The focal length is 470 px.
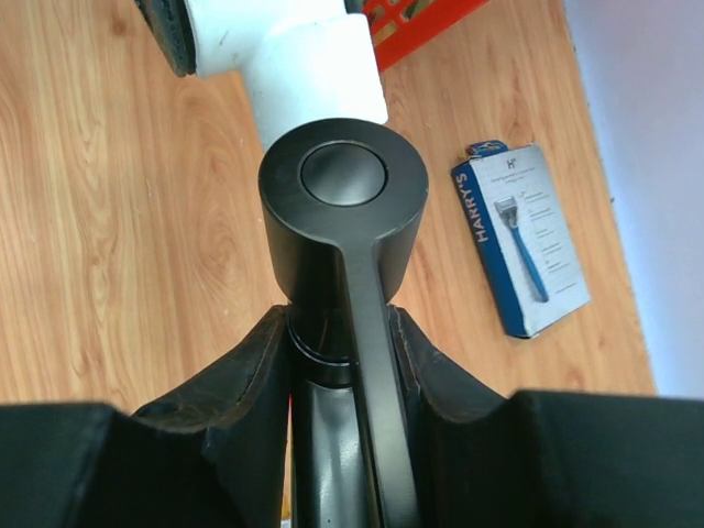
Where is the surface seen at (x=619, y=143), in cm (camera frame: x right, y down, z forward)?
(36.6, -16.5, 65.2)

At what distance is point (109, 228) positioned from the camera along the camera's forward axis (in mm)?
333

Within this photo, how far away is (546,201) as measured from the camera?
1.738 ft

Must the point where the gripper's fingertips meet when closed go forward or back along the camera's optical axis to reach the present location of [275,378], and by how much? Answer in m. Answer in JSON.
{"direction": "back", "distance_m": 0.054}

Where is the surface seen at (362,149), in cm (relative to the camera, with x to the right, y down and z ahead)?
(0.2, -2.0, 8.3)

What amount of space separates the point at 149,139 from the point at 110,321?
0.464ft

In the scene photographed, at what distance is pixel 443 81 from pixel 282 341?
0.484 meters

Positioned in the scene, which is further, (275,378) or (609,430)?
(275,378)

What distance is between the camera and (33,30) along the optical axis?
32.7 centimetres

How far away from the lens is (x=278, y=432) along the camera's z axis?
0.097m

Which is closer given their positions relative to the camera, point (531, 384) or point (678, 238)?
point (531, 384)

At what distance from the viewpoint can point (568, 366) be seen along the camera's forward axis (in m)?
0.555

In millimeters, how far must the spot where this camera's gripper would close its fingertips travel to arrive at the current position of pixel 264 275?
245

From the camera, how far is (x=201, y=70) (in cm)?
11.4

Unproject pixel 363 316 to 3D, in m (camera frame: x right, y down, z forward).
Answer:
(0.002, 0.008, 0.073)

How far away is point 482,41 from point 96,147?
454 millimetres

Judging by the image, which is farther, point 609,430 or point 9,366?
point 9,366

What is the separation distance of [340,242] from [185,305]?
30.6 cm

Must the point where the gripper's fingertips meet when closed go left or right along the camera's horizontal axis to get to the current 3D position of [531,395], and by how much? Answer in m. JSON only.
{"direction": "right", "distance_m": 0.024}

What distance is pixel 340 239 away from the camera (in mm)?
74

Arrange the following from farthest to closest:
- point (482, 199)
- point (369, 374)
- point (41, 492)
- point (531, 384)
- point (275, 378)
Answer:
point (531, 384) → point (482, 199) → point (275, 378) → point (369, 374) → point (41, 492)

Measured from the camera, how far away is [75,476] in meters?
0.031

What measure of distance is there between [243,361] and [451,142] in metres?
0.466

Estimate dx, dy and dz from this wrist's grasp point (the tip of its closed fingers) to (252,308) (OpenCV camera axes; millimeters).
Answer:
(-69, 19, 229)

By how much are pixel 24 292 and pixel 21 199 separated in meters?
0.063

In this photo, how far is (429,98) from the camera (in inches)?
20.13

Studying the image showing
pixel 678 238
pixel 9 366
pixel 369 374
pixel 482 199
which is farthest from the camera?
pixel 678 238
